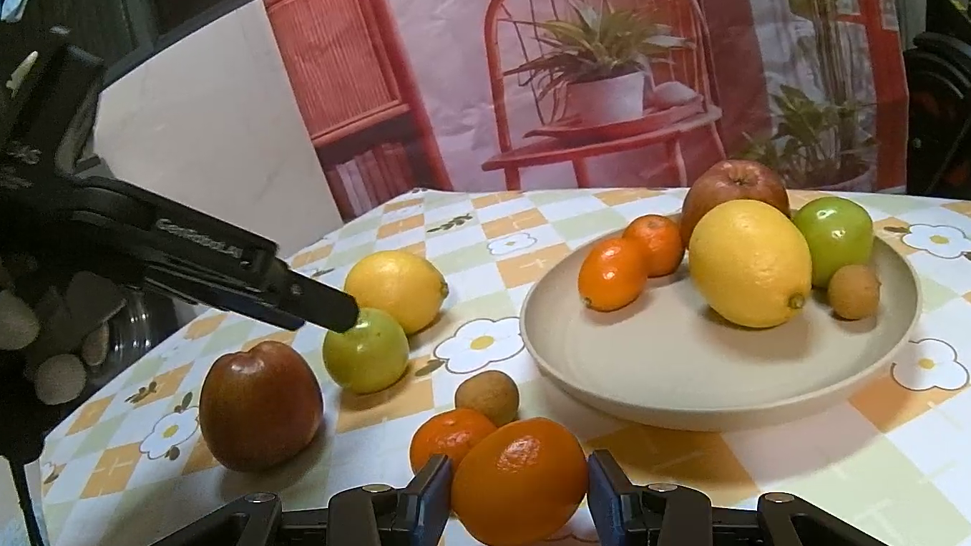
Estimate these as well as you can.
<question>Real-world size check: the small brown fruit at 852,292 or the apple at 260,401, which is smaller?
Options: the small brown fruit | the apple</question>
<answer>the small brown fruit</answer>
<question>To reach the orange at 522,479 in this image, which way should the plate at 665,363 go vertically?
Options: down | up</question>
<answer>down</answer>
<question>For the plate at 665,363 to end up at the apple, does it shift right or left?
Options: right | left</question>
<answer>left</answer>
<question>In screen terms, is the small brown fruit at 852,292 up or down from the orange at 522,479?
Options: down | up</question>
<answer>up</answer>
<question>Horizontal direction for moving the orange at 522,479 to the small brown fruit at 852,292? (left/right)
Options: right | left</question>
<answer>right</answer>
<question>From the camera's viewpoint, does the orange at 522,479 sit closer or farther than the apple?
Options: closer | farther</question>
<answer>closer</answer>
<question>Is the orange at 522,479 wider than 1.5 centimetres in width?
Options: Yes | No</question>
<answer>Yes</answer>
